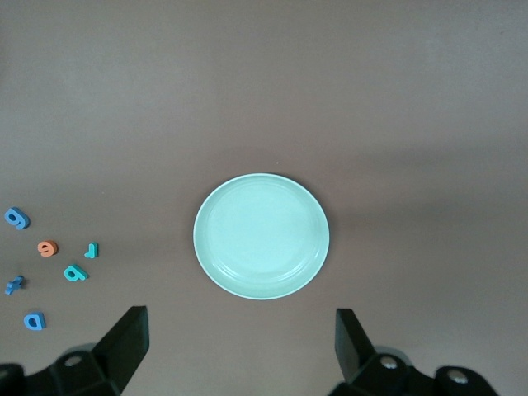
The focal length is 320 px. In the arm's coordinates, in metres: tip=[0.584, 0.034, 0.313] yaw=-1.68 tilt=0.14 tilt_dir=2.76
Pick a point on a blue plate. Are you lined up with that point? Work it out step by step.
Blue plate: at (262, 234)
Where the gripper would land: (264, 187)
Error right in the image ≈ -0.003 m
Error up in the image ≈ -0.074 m
Image right, in the arm's axes = (cos(yaw), sin(yaw)) = (cos(-1.68), sin(-1.68)) = (-0.109, -0.994)
Image up, in the arm's axes = (-sin(yaw), cos(yaw)) = (0.994, -0.109)
Move = error right × image right + error up × image up = -0.003 × (-0.109, -0.994) + (-0.074) × (0.994, -0.109) = (-0.073, 0.011) m
New position = tip + move = (0.584, 0.034) + (-0.073, 0.011) = (0.511, 0.045) m
Length of the move = √((-0.073)² + 0.011²) = 0.074 m
Lined up (within 0.02 m)? 0.074 ≥ 0.02, so no
